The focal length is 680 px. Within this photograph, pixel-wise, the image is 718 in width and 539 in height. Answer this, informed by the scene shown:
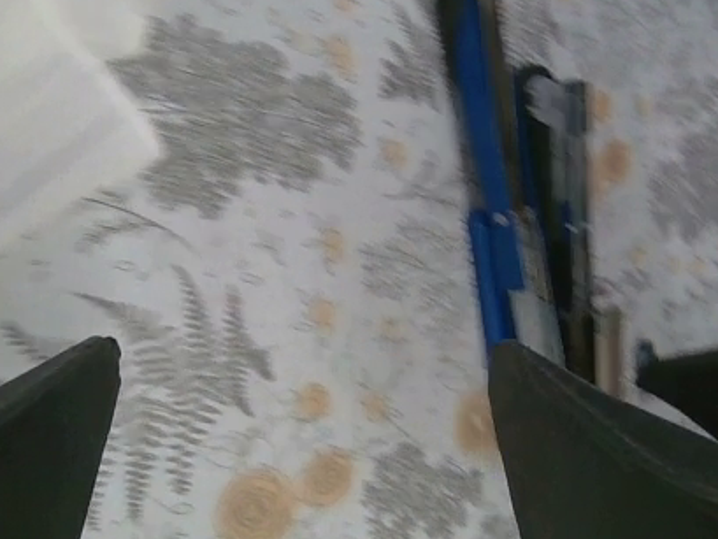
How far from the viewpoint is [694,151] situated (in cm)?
52.9

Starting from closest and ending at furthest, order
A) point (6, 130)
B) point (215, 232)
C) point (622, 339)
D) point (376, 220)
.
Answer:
point (6, 130), point (215, 232), point (376, 220), point (622, 339)

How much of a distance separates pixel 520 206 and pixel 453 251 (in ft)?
0.143

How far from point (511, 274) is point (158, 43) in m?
0.219

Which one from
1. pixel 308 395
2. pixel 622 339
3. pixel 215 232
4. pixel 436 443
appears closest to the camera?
pixel 215 232

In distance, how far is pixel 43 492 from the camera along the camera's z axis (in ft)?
0.350

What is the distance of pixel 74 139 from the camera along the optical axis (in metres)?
0.245

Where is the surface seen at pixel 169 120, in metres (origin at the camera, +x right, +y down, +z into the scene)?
(-0.082, -0.065, 0.291)

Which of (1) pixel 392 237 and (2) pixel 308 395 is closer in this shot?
(2) pixel 308 395

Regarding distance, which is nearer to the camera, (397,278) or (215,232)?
(215,232)

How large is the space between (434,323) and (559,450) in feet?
0.883

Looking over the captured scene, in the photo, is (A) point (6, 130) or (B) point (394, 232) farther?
(B) point (394, 232)

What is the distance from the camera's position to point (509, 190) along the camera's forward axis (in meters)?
0.375

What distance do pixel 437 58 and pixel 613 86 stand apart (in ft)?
0.520

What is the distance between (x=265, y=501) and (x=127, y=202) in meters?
0.151

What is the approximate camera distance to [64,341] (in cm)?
26.5

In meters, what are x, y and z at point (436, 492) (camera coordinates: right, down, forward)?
(0.042, 0.122, 0.378)

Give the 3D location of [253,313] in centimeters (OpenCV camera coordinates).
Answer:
(-4.9, 2.0, 31.4)

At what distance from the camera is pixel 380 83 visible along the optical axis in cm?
35.7

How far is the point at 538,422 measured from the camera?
0.118 m

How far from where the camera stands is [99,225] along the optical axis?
0.273 m

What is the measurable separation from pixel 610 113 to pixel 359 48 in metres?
0.208

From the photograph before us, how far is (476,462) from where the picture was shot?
0.396m
